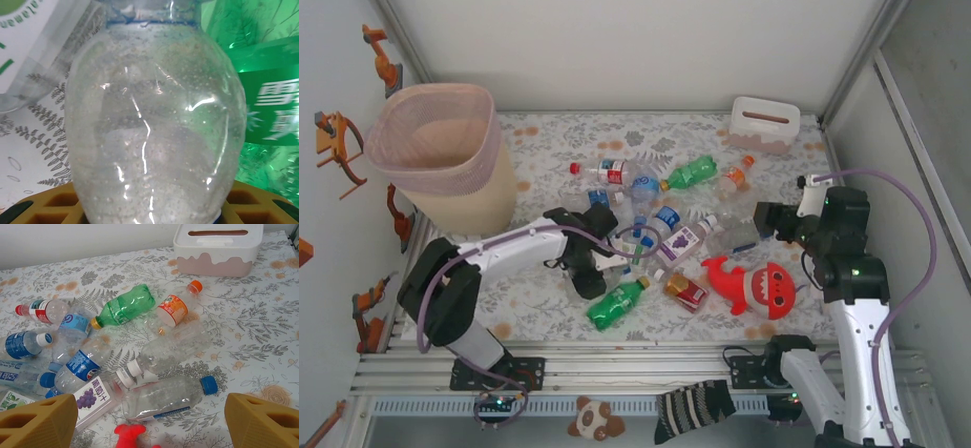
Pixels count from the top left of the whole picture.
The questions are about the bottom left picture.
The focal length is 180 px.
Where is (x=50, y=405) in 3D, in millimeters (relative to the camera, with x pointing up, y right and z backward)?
(-30, -42, -77)

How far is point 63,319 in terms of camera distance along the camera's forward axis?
17.30 inches

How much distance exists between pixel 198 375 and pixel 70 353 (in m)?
0.300

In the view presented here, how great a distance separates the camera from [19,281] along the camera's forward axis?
2.121ft

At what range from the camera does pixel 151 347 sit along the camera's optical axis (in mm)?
347

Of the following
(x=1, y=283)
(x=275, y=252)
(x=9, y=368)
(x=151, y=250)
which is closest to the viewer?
(x=9, y=368)

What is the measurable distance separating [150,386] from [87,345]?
0.153 meters

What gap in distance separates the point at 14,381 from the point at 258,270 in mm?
605

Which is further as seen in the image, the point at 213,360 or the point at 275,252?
the point at 275,252

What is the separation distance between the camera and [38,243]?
0.647 metres

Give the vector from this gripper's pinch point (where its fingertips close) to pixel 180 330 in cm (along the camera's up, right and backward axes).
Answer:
(4.3, 5.7, -25.3)

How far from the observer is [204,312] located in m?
0.422

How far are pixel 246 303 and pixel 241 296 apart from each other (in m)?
0.019

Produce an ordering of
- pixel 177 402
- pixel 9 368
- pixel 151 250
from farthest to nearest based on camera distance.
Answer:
1. pixel 151 250
2. pixel 9 368
3. pixel 177 402

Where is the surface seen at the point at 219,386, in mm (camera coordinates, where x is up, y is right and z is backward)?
(-93, 128, -337)

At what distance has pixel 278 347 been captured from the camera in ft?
1.146

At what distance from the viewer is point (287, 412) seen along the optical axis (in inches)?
2.75

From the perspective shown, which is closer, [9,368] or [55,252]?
[9,368]

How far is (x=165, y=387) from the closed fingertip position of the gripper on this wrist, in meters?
0.226

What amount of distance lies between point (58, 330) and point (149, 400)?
28.0cm

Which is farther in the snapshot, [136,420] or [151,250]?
[151,250]

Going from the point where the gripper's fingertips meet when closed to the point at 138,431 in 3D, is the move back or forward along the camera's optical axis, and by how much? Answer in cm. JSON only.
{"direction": "forward", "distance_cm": 20.3}

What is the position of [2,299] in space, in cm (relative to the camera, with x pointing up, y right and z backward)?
(12.2, -49.9, -61.5)

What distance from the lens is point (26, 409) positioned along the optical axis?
2.90 inches

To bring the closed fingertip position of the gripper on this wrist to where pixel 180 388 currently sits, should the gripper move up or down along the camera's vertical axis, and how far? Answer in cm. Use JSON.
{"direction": "down", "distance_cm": 5.3}

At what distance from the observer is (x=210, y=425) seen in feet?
1.017

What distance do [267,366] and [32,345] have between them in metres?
0.502
